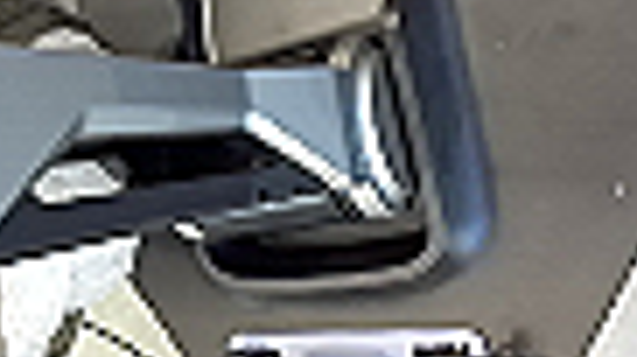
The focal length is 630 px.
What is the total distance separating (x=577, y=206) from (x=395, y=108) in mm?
127

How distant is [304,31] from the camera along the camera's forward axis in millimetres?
523

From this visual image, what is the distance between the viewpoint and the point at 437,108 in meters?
0.421

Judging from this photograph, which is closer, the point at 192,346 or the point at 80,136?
the point at 80,136

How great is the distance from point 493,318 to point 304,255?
160 millimetres

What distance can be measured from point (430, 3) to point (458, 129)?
3.33 inches

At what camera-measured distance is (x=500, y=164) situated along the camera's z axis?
0.426 m

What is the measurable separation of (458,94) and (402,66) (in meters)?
0.042

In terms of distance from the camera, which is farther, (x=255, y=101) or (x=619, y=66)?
(x=619, y=66)

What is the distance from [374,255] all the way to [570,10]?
21.0 centimetres

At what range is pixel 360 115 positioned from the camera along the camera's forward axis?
0.374 meters

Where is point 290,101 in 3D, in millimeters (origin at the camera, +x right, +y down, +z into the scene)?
(-15, -41, 338)

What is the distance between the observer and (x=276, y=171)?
13.89 inches

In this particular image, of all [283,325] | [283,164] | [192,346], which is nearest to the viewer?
[283,164]

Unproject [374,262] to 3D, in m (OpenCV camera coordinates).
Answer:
(0.040, 0.061, 0.466)

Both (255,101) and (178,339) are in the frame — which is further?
(178,339)

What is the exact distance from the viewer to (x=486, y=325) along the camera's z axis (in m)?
0.444

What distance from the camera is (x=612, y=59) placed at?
397 millimetres

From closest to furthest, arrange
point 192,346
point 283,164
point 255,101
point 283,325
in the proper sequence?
1. point 255,101
2. point 283,164
3. point 283,325
4. point 192,346

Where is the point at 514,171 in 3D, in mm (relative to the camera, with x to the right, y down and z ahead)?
(125, -4, 423)

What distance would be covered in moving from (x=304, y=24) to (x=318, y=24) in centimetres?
1.4

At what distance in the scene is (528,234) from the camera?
42.3 cm

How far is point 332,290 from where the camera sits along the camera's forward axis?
0.495m
